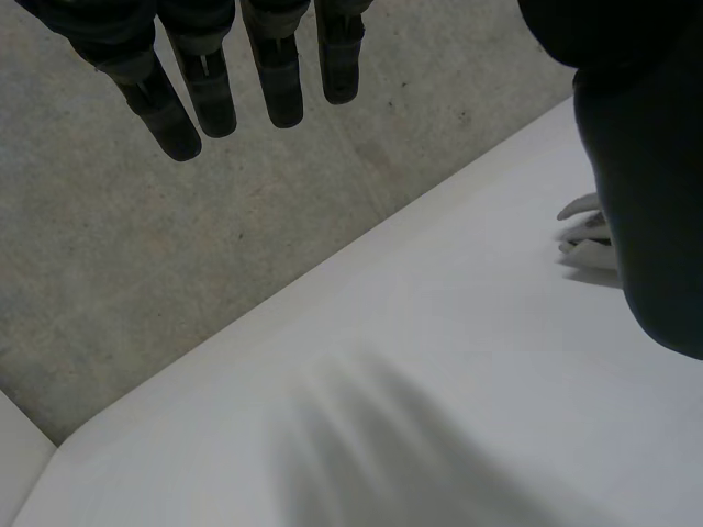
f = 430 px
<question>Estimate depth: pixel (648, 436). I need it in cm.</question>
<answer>15.7</answer>
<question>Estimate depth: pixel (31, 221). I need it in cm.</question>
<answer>53.6</answer>
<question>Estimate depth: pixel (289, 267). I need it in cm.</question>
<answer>65.4</answer>
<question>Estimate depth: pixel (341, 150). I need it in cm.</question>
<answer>66.2</answer>
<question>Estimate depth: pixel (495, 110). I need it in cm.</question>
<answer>75.0</answer>
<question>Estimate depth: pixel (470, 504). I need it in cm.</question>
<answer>17.1</answer>
